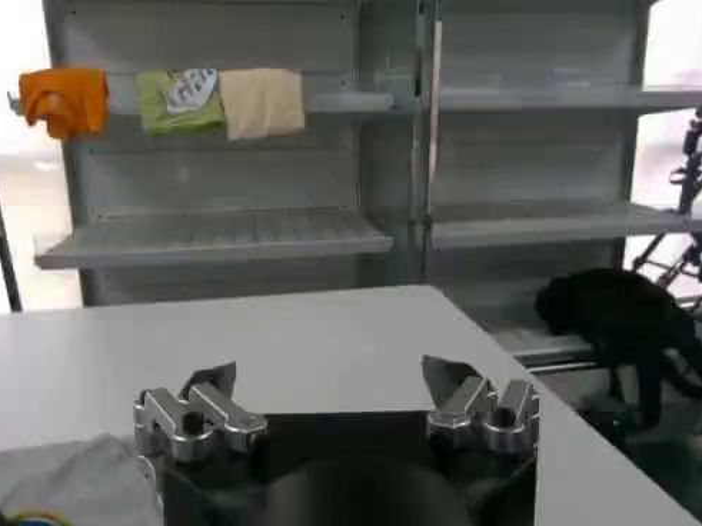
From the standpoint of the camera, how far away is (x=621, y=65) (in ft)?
5.638

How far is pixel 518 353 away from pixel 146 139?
1303 mm

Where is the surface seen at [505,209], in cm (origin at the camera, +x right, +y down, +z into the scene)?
(52.1, -18.1, 164.5)

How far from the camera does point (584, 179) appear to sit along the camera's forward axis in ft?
5.832

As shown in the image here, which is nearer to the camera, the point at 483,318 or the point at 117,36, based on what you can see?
the point at 117,36

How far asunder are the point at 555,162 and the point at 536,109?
0.451 metres

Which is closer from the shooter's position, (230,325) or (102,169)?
(230,325)

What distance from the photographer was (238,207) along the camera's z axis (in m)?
1.553

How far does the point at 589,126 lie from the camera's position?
1725 millimetres

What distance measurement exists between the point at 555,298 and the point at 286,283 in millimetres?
888

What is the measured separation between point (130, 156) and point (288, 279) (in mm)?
637

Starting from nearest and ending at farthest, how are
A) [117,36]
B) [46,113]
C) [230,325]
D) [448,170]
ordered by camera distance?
[230,325] < [46,113] < [117,36] < [448,170]

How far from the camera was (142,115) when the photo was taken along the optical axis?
42.42 inches

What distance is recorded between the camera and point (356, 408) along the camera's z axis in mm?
434

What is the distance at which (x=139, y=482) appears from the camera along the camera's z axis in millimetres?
336

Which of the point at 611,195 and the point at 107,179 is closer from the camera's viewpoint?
the point at 107,179

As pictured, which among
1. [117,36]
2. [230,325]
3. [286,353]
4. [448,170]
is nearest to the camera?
[286,353]

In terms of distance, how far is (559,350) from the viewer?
4.690ft

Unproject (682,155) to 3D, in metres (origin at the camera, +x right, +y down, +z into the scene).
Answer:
(1.245, -0.405, 1.855)

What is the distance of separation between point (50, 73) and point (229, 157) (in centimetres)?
56.4

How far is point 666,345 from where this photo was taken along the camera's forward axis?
4.253ft

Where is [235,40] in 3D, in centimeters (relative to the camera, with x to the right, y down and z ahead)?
(-35.6, -67.9, 143.6)

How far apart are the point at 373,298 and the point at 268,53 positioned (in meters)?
1.079
